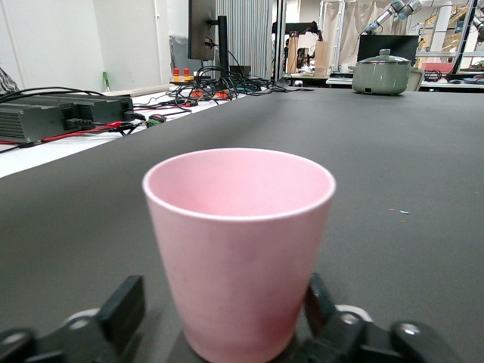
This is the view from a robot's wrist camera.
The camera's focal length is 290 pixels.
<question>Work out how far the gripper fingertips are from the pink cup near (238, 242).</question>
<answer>8.7 cm.</answer>
